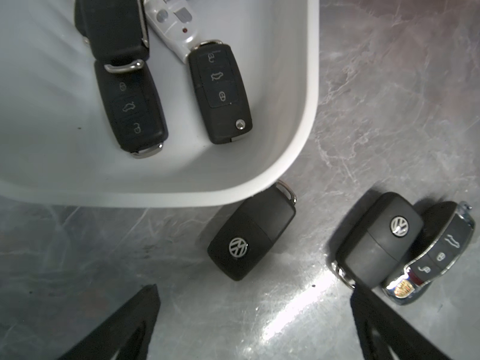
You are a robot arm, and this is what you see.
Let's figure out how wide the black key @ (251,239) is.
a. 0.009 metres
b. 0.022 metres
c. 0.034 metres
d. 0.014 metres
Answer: c.
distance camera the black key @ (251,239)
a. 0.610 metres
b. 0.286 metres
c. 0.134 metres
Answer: c.
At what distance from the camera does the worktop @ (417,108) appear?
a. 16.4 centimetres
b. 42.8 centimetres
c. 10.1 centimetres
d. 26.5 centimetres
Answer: a.
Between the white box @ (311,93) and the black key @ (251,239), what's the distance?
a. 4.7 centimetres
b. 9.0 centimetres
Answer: b.
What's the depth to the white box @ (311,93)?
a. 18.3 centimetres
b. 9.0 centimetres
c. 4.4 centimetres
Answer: b.
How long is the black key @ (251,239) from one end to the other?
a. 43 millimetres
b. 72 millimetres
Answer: b.
